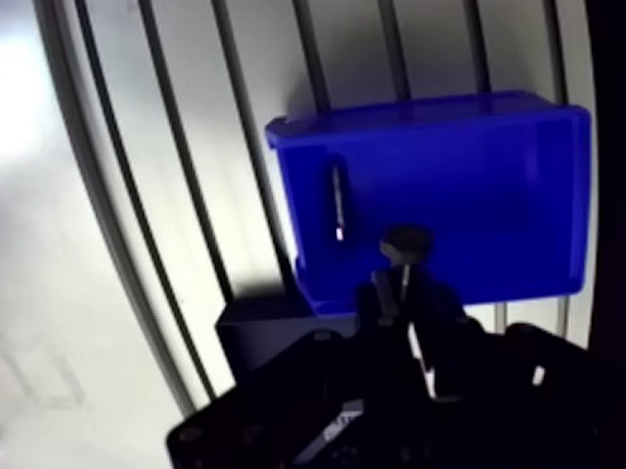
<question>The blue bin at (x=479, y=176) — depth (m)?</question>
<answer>I'd estimate 0.295 meters.</answer>
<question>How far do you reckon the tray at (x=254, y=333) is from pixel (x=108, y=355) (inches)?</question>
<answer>approx 5.8 inches</answer>
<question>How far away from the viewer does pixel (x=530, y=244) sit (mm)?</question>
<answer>280 millimeters, roughly.</answer>
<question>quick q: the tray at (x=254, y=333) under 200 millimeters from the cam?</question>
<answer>No</answer>
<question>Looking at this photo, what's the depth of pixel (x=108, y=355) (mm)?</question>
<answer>Around 397 millimeters.</answer>
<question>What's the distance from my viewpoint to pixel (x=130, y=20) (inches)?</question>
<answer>The depth is 11.2 inches.</answer>
